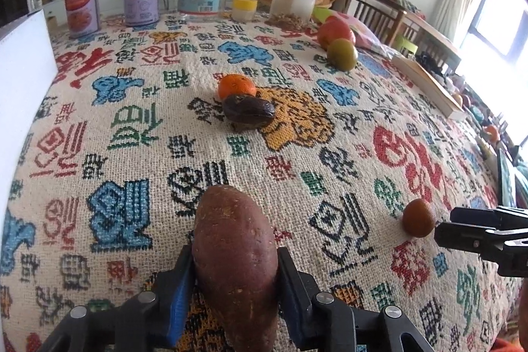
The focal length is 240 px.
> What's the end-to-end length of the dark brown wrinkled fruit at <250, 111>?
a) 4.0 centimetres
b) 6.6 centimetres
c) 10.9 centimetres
a
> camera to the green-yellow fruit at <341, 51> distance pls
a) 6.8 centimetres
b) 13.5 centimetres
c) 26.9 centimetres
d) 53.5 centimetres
c
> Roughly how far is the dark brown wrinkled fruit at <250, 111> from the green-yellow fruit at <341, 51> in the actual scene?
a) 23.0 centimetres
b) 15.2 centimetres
a
